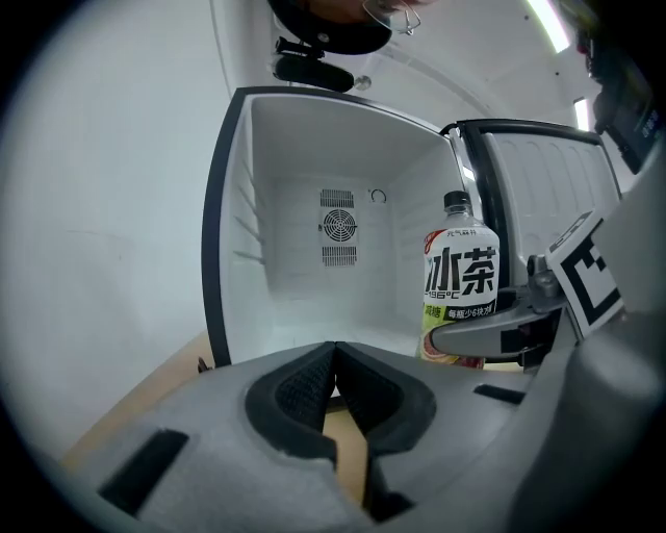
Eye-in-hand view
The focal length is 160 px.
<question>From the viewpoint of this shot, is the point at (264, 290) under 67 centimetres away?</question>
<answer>yes</answer>
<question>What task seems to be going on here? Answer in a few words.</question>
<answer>Moving a bottle into or out of a fridge</answer>
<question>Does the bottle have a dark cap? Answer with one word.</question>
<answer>Yes</answer>
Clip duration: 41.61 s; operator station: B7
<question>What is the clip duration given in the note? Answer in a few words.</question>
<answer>41.61 s</answer>
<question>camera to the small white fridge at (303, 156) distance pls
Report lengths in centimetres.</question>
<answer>29.7 centimetres</answer>
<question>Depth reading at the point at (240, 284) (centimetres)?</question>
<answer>18.7 centimetres</answer>
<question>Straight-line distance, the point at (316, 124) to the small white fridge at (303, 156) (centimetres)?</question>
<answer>9.2 centimetres</answer>
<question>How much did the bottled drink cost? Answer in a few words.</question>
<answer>Can't tell from the photo</answer>
